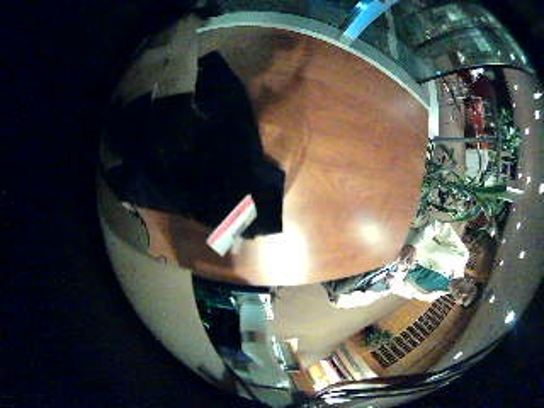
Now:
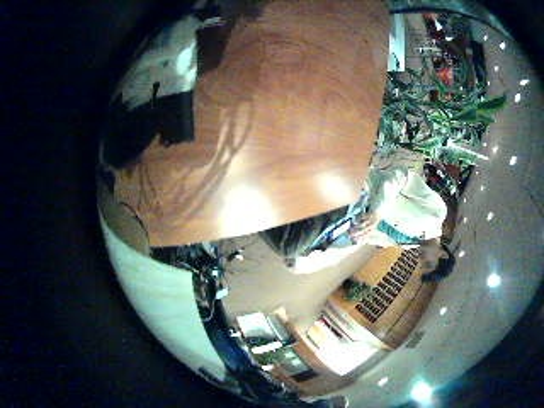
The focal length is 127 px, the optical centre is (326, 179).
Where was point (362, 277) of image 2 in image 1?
[386, 326]
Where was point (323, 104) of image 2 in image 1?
[386, 222]
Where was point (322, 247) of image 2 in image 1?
[362, 289]
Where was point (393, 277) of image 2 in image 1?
[418, 328]
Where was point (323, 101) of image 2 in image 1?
[386, 220]
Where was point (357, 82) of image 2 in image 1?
[403, 203]
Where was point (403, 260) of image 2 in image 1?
[433, 311]
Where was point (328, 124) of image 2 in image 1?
[387, 230]
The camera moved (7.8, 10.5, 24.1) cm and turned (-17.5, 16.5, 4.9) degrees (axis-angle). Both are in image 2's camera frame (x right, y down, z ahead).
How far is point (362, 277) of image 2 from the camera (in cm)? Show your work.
Same point in image 1: (386, 326)
Lens distortion: too large to triangulate
Depth by eye ≈ 366.8 cm
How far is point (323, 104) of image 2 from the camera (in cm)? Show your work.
Same point in image 1: (386, 222)
Lens distortion: too large to triangulate
Depth by eye ≈ 16.4 cm
